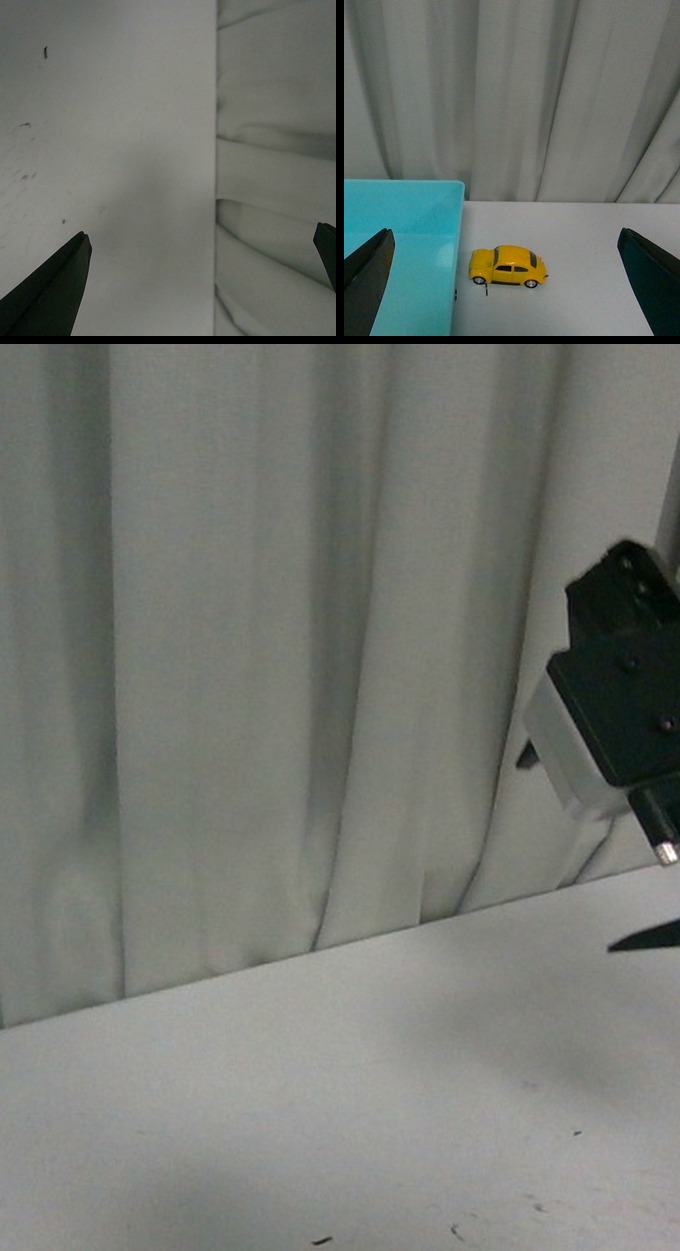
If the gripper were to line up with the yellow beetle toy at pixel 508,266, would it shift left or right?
Right.
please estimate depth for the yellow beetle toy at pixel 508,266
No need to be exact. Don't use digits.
Thirty-six centimetres.
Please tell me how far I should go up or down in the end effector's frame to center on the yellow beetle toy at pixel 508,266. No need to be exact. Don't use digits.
Down by twenty-two centimetres.
